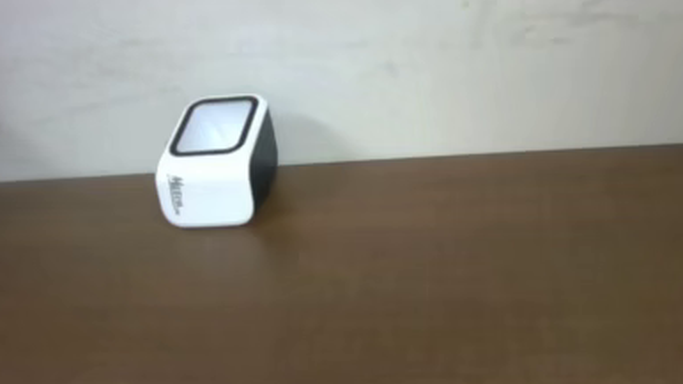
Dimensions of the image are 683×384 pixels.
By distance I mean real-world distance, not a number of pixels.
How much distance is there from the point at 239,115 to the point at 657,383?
43.3 cm

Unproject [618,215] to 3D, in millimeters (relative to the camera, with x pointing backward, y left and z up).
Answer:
(-459, -233, -19)

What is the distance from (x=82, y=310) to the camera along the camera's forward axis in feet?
1.505

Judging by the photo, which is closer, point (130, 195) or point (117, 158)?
point (130, 195)

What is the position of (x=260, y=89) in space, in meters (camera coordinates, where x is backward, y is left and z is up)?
(-0.636, 0.084, 0.109)

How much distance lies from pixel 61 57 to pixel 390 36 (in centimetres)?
36.0

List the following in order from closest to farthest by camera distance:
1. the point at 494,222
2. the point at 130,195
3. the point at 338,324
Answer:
1. the point at 338,324
2. the point at 494,222
3. the point at 130,195

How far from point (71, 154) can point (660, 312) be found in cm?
65.5

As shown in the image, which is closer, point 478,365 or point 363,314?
point 478,365

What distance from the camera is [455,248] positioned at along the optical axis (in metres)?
0.450

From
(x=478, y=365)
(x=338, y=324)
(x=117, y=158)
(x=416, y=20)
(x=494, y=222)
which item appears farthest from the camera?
(x=117, y=158)

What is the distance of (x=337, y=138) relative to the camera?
0.644m

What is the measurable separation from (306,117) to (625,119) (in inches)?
13.25

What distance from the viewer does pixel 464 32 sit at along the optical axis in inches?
22.26

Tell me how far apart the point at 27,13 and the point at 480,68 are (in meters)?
0.476

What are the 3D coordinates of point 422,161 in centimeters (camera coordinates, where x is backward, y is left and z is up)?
(-62.0, -8.9, 3.2)

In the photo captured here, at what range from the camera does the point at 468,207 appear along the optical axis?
509 millimetres

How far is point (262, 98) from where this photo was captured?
25.17 inches

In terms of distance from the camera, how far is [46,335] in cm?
43.6

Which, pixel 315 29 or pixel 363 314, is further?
pixel 315 29

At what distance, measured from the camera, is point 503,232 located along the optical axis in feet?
1.514

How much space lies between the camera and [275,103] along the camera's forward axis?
64.0cm

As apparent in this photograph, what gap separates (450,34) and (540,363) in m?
0.356
